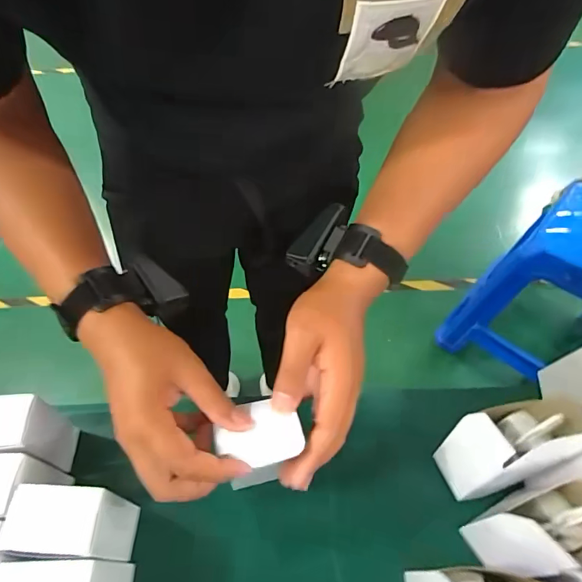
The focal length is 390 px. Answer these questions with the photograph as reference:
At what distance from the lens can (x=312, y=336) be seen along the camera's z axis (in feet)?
1.00

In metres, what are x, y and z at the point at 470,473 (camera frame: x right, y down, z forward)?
(0.140, 0.145, 0.318)

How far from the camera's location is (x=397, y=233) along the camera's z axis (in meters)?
0.34

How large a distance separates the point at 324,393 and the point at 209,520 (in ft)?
0.56

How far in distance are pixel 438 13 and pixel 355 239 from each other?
6.19 inches

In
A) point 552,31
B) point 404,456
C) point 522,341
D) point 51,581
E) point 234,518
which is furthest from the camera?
point 522,341

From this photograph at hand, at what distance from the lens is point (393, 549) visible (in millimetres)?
338

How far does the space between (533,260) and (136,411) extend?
1118 mm

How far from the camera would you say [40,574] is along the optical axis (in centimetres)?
23.4

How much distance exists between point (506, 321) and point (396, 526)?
1.33 metres

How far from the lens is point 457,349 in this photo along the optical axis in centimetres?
128.5

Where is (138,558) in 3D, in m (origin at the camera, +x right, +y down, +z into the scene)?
(-0.130, 0.228, 0.314)

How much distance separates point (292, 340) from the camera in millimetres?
307

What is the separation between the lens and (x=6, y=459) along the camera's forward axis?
0.31 m

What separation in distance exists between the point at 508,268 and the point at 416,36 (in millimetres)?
1023

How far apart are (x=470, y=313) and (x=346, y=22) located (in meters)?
1.14

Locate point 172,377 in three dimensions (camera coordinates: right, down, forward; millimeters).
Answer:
(-88, 64, 281)

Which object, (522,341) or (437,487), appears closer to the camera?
(437,487)

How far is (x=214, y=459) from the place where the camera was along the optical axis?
26.0 cm

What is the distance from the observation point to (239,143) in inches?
16.66

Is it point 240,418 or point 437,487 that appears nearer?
point 240,418

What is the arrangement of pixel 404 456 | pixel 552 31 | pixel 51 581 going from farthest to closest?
pixel 404 456 → pixel 552 31 → pixel 51 581

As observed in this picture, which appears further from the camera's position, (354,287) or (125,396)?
(354,287)
